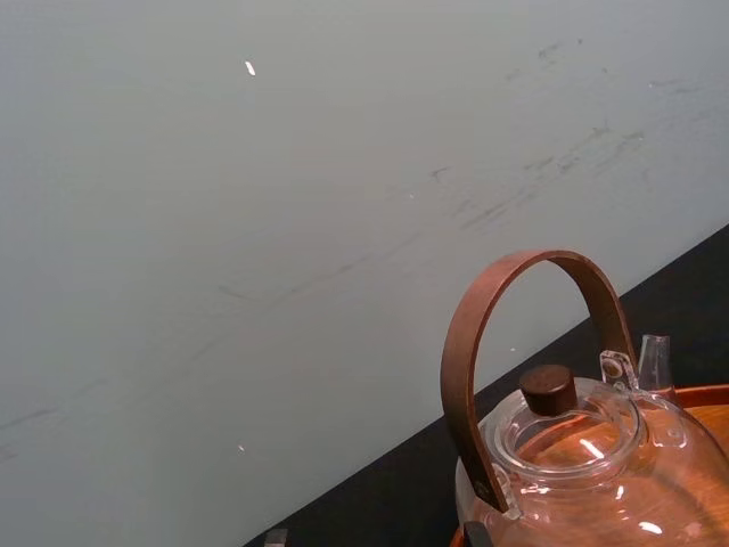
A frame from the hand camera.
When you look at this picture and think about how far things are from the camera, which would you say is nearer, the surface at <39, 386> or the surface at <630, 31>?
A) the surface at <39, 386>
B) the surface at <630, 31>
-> A)
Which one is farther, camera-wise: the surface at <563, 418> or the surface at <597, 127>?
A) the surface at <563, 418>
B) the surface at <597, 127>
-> B)
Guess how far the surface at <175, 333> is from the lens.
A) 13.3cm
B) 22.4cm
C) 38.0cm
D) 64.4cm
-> C)
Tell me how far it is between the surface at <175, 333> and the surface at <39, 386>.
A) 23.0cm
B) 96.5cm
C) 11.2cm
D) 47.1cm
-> C)
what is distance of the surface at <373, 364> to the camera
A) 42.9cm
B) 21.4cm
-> A)
